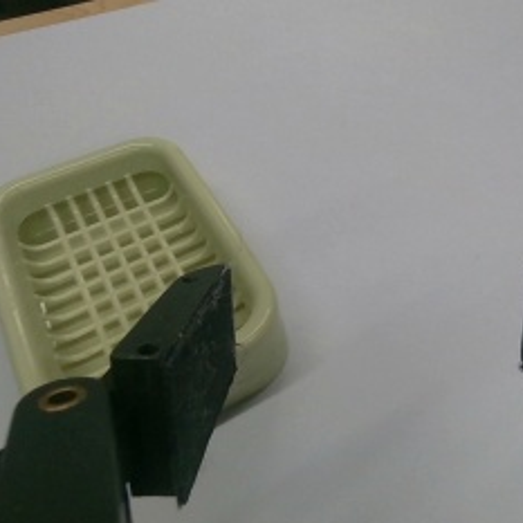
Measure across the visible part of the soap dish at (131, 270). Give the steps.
Physical size ~ 8.7 cm
Edges: (0, 323), (251, 256)
Apparent size = sqrt((251 - 0)**2 + (323 - 256)**2) = 260 px
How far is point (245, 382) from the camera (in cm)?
17.2
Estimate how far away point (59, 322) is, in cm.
17.9
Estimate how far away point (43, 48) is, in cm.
32.1
